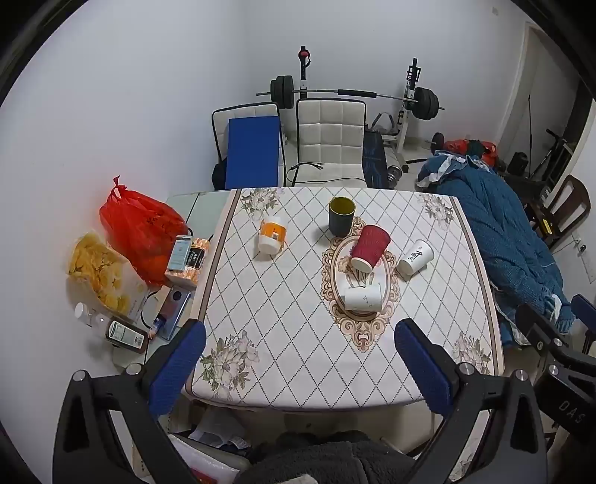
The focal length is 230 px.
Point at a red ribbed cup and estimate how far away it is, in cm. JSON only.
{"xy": [370, 247], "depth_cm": 57.6}
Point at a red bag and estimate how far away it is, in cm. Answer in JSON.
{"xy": [143, 230], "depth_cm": 54.3}
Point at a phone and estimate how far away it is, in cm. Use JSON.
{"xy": [173, 311], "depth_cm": 56.1}
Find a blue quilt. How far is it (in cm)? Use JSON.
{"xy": [495, 238], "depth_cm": 103.9}
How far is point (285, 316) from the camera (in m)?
0.55
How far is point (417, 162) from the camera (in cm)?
206.9
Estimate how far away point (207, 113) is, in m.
1.05
